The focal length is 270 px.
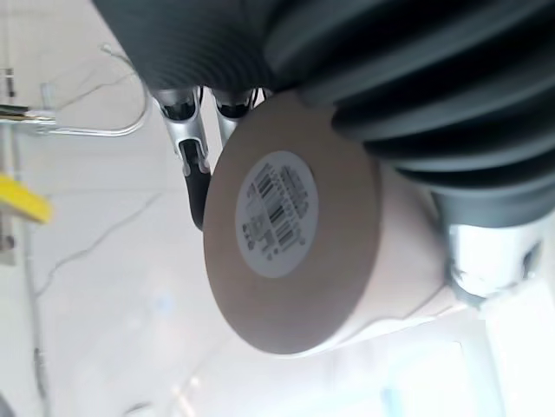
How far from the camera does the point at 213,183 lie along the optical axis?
0.367 feet

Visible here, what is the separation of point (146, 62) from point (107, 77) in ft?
2.91

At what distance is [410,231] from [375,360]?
120.3cm

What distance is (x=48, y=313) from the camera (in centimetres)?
60.4

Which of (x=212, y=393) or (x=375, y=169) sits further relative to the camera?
(x=212, y=393)

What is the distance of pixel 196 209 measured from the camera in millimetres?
135

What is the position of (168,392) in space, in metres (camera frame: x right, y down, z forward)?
(-0.293, 0.441, 0.699)

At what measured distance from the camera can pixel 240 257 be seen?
97 mm

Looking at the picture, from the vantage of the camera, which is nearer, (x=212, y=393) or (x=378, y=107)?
(x=378, y=107)

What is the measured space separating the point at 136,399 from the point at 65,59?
2.948 feet

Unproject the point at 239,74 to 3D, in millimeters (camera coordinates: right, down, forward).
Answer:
(-12, -43, 78)

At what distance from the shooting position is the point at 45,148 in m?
0.65

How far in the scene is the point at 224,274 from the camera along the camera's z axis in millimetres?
103

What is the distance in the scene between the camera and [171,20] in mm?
63

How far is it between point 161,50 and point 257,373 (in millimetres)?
913

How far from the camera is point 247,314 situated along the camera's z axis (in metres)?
0.09

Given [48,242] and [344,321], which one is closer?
[344,321]

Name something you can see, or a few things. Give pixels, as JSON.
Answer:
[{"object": "white sticker", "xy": [279, 215]}]
